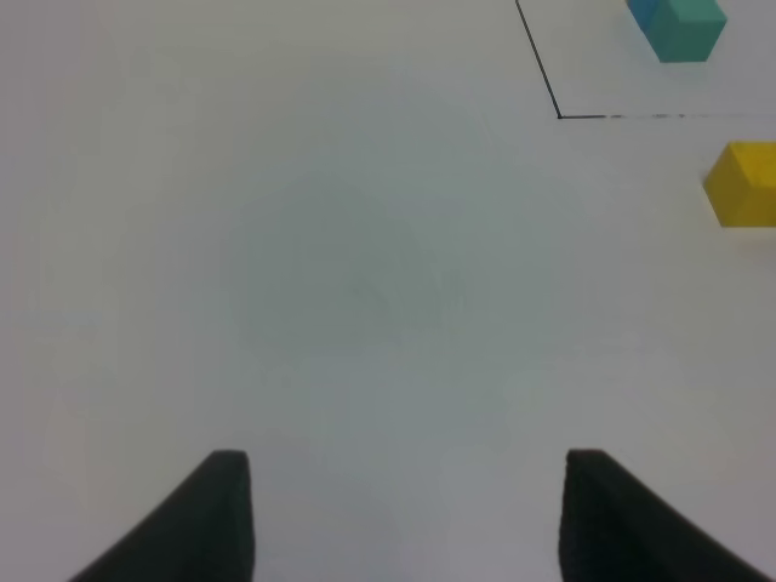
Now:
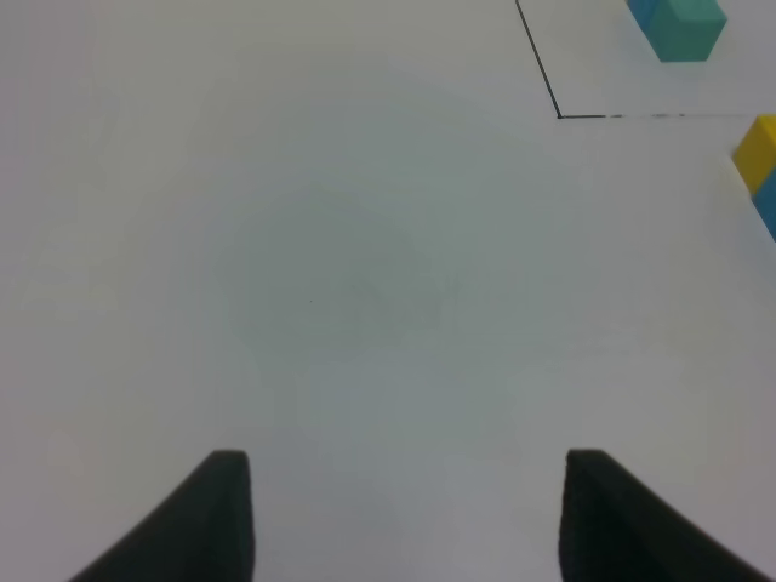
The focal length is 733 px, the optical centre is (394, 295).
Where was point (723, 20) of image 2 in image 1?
[723, 20]
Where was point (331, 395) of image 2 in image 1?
[331, 396]
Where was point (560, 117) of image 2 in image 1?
[560, 117]
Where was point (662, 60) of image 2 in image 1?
[662, 60]
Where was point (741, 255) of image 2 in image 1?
[740, 256]
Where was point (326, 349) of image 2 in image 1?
[326, 350]
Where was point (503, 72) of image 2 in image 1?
[503, 72]
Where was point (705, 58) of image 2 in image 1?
[704, 59]
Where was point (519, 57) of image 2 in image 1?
[519, 57]
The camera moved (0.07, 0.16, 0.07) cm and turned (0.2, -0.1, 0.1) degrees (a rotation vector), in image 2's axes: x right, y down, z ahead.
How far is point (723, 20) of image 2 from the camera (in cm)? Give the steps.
Match in image 1: (723, 20)
Lens distortion: small
Without the rotation = (723, 20) rotated by (-0.2, 0.1, -0.1) degrees = (724, 22)
Disparity in y = 22 - 20 = 2 px, too small to triangulate
Depth by eye ~ 56.6 cm
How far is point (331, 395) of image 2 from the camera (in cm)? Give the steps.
Match in image 1: (331, 396)
Lens distortion: small
Without the rotation = (331, 396) rotated by (-0.2, 0.1, -0.1) degrees = (332, 399)
Disparity in y = 399 - 395 = 4 px, too small to triangulate
Depth by eye ~ 38.8 cm
